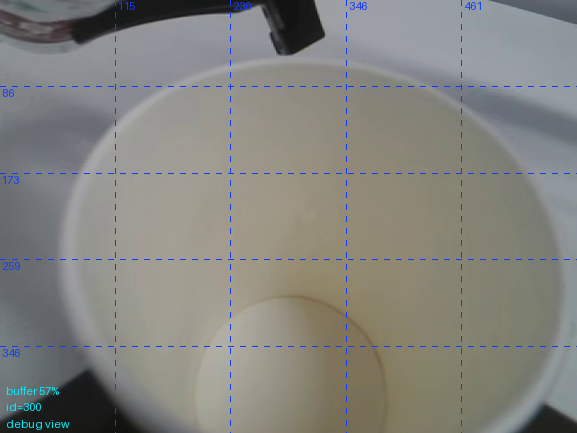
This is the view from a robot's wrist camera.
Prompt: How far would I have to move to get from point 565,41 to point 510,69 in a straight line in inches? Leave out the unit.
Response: 5.3

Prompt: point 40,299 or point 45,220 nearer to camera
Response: point 40,299

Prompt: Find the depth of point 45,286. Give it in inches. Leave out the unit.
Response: 8.6

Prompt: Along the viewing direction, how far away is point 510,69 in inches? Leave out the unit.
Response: 17.8

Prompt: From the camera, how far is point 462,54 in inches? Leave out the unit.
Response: 18.5

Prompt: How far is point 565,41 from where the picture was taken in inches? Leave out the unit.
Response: 20.6

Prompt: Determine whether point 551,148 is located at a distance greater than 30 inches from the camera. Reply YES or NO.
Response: NO.

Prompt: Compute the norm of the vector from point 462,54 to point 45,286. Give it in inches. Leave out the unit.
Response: 17.2

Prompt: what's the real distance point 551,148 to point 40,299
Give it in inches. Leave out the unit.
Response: 14.4

